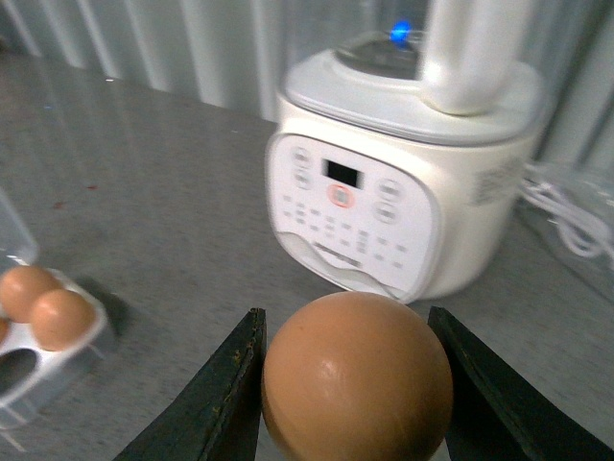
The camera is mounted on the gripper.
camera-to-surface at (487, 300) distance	35.1 cm
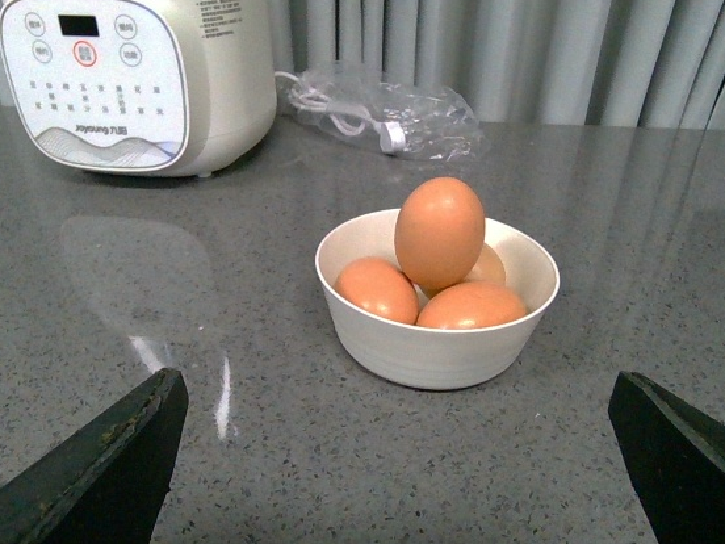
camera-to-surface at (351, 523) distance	19.1 cm
